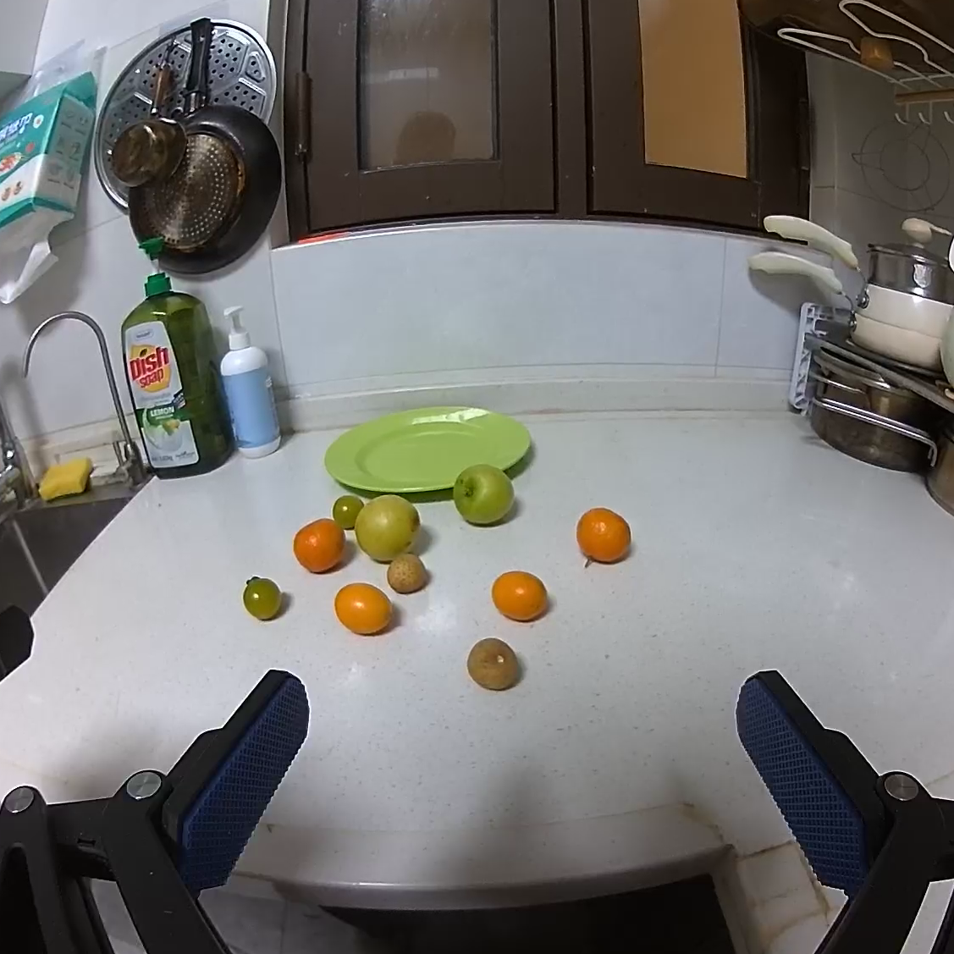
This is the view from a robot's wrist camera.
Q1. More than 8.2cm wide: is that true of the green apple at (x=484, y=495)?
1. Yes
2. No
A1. 2

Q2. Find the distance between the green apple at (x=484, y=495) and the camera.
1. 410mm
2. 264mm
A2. 1

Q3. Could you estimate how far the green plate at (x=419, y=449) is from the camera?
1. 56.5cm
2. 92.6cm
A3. 1

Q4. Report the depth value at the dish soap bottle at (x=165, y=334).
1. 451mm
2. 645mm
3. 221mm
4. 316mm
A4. 1

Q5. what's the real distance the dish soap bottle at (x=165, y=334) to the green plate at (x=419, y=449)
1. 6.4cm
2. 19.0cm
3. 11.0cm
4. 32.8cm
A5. 4

